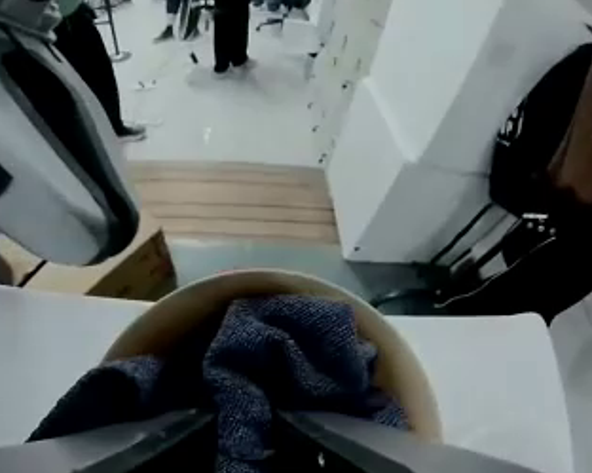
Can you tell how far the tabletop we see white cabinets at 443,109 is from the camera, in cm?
63 cm
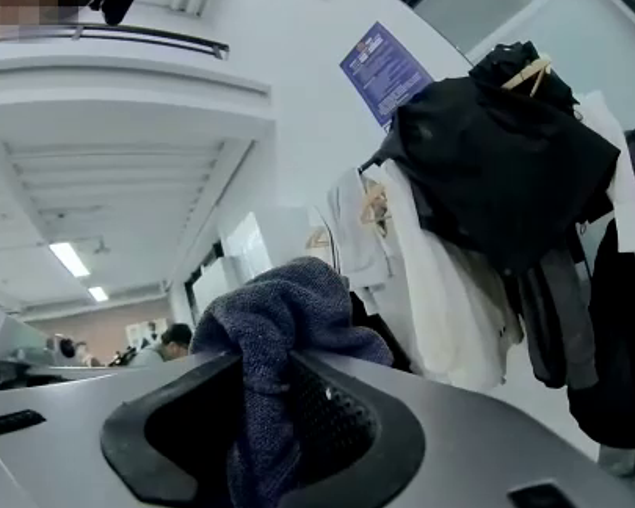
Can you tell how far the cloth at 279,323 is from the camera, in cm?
10 cm
